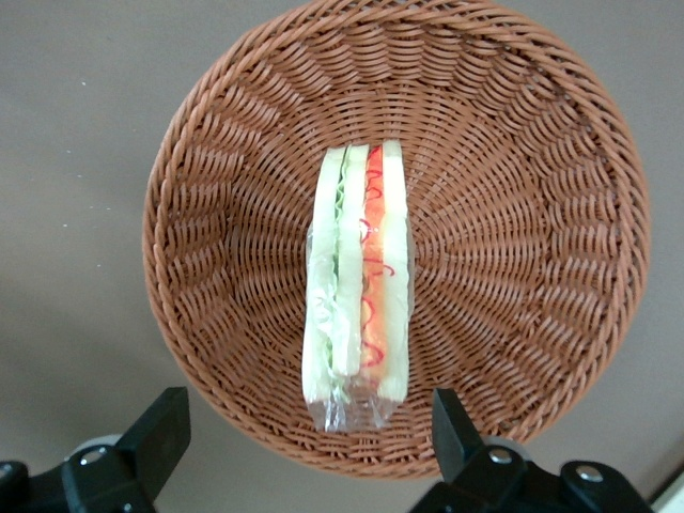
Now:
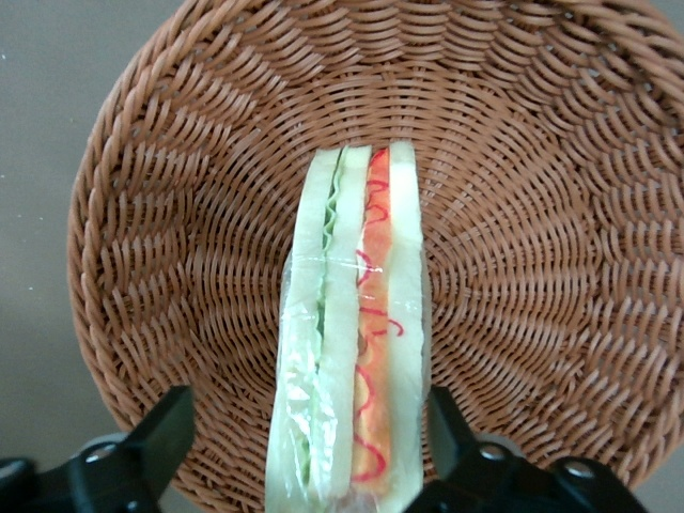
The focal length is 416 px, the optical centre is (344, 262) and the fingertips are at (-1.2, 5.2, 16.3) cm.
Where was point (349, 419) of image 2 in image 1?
[358, 330]
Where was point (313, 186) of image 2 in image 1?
[326, 175]
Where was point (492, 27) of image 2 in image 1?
[455, 55]
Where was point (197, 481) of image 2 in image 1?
[239, 408]
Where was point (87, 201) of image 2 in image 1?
[159, 189]
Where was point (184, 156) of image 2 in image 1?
[226, 156]
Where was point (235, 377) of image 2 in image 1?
[264, 332]
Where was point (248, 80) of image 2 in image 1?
[275, 98]
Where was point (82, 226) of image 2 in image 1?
[155, 208]
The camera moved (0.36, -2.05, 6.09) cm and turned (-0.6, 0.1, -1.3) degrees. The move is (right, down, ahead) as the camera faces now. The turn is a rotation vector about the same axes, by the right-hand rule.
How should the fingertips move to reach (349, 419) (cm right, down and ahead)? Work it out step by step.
In image 1: (358, 330)
Lens distortion: small
With the camera's turn undone = (358, 330) rotated by (0.6, -0.1, 1.3) degrees = (356, 326)
Parallax in y = 326 − 419 = -93 px
Pixels from centre = 326 − 262 = 64 px
Depth = (focal length × move down − pixels from centre × move ahead) / parallax = (416 × (-2.05) − 64 × 6.09) / (-93) = (-852.8 − 389.76) / (-93) = -1242.56 / (-93) = 13.4 cm
Right of the camera = (x − centre x) × depth / focal length = (349 − 344) × 13.4 / 416 = 0.2 cm
Down from the camera = (y − centre y) × depth / focal length = (419 − 262) × 13.4 / 416 = 5.1 cm
From the fingertips = (right, down, depth) − fingertips = (0.2, 5.1, 13.4) − (-1.2, 5.2, 16.3) = (1.4, -0.1, -2.9) cm
Between the fingers? maybe
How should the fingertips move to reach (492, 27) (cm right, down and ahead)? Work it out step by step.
In image 1: (455, 55)
Lens distortion: small
With the camera's turn undone = (455, 55) rotated by (0.6, -0.1, 1.3) degrees = (460, 52)
Parallax in x = 460 − 492 = -32 px
Pixels from centre = 460 − 344 = 116 px
Depth = (focal length × move right − pixels from centre × move ahead) / parallax = (416 × 0.36 − 116 × 6.09) / (-32) = (149.76 − 706.44) / (-32) = -556.68 / (-32) = 17.4 cm
Right of the camera = (x − centre x) × depth / focal length = (492 − 344) × 17.4 / 416 = 6.2 cm
Down from the camera = (y − centre y) × depth / focal length = (27 − 262) × 17.4 / 416 = -9.8 cm
From the fingertips = (right, down, depth) − fingertips = (6.2, -9.8, 17.4) − (-1.2, 5.2, 16.3) = (7.4, -15.0, 1.1) cm
Between the fingers? no
